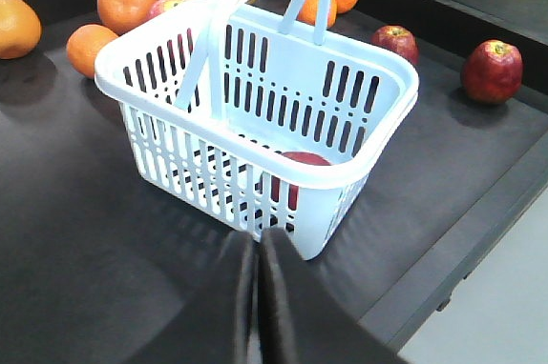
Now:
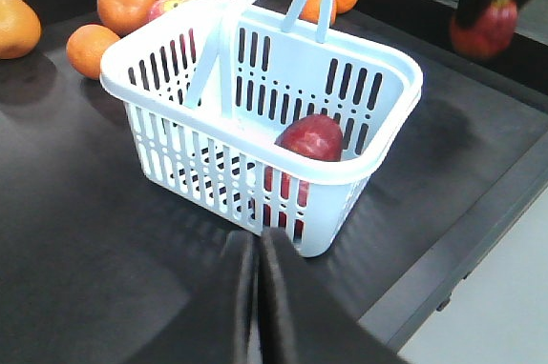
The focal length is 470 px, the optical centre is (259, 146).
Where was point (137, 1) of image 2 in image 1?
[137, 1]
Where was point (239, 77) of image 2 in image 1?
[237, 78]
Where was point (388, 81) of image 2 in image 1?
[384, 84]
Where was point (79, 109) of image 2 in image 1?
[79, 109]
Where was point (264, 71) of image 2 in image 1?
[262, 73]
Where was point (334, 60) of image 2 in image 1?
[331, 62]
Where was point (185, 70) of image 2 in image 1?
[183, 70]
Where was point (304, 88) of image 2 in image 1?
[301, 90]
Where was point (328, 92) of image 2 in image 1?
[326, 95]
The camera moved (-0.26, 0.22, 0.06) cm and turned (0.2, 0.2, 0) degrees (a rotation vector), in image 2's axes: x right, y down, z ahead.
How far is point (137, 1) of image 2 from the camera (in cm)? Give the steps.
Match in image 1: (137, 1)
Lens distortion: small
With the camera's turn undone = (137, 1) rotated by (-0.2, -0.2, 0) degrees = (135, 3)
Parallax in x = 135 - 137 = -2 px, too small to triangulate
Depth ~ 70.9 cm
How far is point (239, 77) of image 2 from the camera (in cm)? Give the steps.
Match in image 1: (237, 78)
Lens distortion: small
With the camera's turn undone = (237, 78) rotated by (-0.2, -0.2, 0) degrees = (235, 80)
Parallax in x = 235 - 239 = -4 px, too small to triangulate
Depth ~ 57.7 cm
